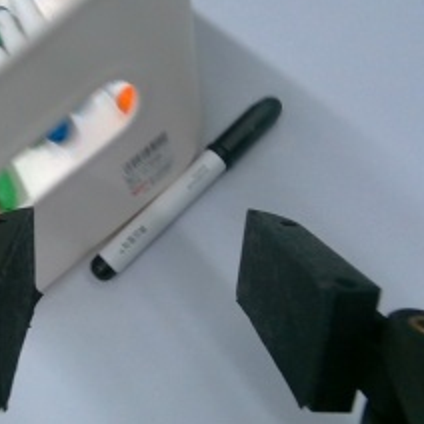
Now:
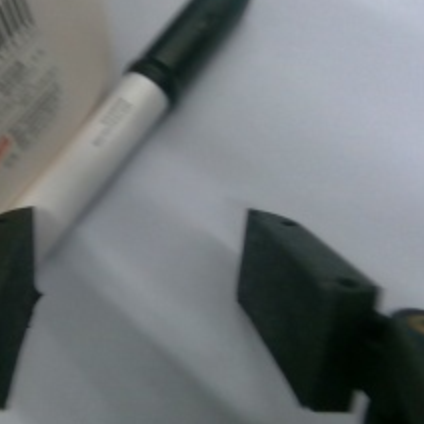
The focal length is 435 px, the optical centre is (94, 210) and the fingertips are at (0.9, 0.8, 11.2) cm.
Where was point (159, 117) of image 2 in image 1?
[219, 175]
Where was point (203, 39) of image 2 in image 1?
[248, 135]
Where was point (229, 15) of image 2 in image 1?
[265, 123]
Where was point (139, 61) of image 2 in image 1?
[213, 143]
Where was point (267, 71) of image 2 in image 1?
[282, 156]
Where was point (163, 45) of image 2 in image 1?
[226, 137]
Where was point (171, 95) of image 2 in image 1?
[227, 163]
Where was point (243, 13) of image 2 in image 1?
[273, 123]
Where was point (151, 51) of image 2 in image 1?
[219, 139]
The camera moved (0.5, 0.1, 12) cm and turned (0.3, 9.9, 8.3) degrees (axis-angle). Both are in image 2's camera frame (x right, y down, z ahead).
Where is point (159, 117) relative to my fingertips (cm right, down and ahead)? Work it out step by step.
Same point in image 1: (219, 175)
Lens distortion: small
With the camera's turn undone = (219, 175) rotated by (-0.3, -9.9, -8.3) degrees = (135, 167)
Shift in y = 167 - 117 = 50 px
Pixels from centre = 167 - 210 = -43 px
Depth = (focal length · move down - pixels from centre · move ahead) / shift = (435 · 0.1 - (-43) · 12) / 50 = (43.5 - (-516)) / 50 = 559.5 / 50 = 11.2 cm
Right of the camera = (x - centre x) · depth / focal length = (159 - 94) · 11.2 / 435 = 1.7 cm
Down from the camera = (y - centre y) · depth / focal length = (117 - 210) · 11.2 / 435 = -2.4 cm
Offset = (right, down, depth) - fingertips = (1.7, -2.4, 11.2) - (0.9, 0.8, 11.2) = (0.8, -3.2, 0.0) cm
Between the fingers? no
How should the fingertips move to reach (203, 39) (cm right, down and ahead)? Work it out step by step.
Same point in image 1: (248, 135)
Lens distortion: small
With the camera's turn undone = (248, 135) rotated by (-0.3, -9.9, -8.3) degrees = (156, 125)
Shift in y = 125 - 39 = 86 px
Pixels from centre = 125 - 210 = -85 px
Depth = (focal length · move down - pixels from centre · move ahead) / shift = (435 · 0.1 - (-85) · 12) / 86 = (43.5 - (-1020)) / 86 = 1063.5 / 86 = 12.4 cm
Right of the camera = (x - centre x) · depth / focal length = (203 - 94) · 12.4 / 435 = 3.1 cm
Down from the camera = (y - centre y) · depth / focal length = (39 - 210) · 12.4 / 435 = -4.9 cm
Offset = (right, down, depth) - fingertips = (3.1, -4.9, 12.4) - (0.9, 0.8, 11.2) = (2.2, -5.7, 1.2) cm
Between the fingers? no
